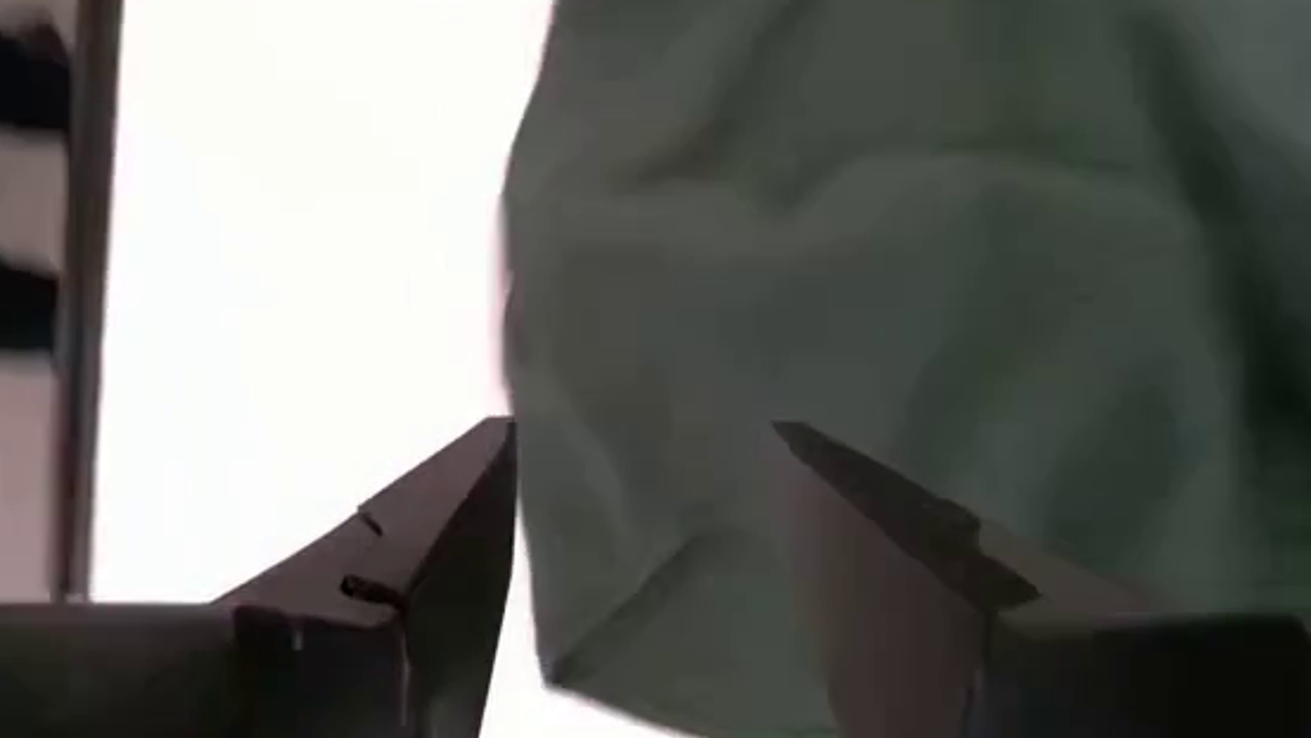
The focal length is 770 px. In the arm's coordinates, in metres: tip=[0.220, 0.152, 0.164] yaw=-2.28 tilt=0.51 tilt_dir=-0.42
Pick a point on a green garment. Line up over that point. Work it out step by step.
Green garment: pixel (911, 195)
Spot straight below the gripper: (668, 435)
Offset right in the picture ~ 0.077 m
Offset up in the picture ~ 0.074 m
Picture right, in the arm's axes = (cos(yaw), sin(yaw)) = (cos(-2.28), sin(-2.28)) = (-0.651, -0.759)
Picture up, in the arm's axes = (-sin(yaw), cos(yaw)) = (0.759, -0.651)
Move = offset right * picture right + offset up * picture up = 0.077 * (-0.651, -0.759) + 0.074 * (0.759, -0.651) = (0.006, -0.107) m
New position = tip + move = (0.220, 0.152) + (0.006, -0.107) = (0.226, 0.045) m
Length of the move = sqrt(0.006**2 + (-0.107)**2) = 0.107 m
Already lined up (within 0.02 m)? 0.107 >= 0.02, so no
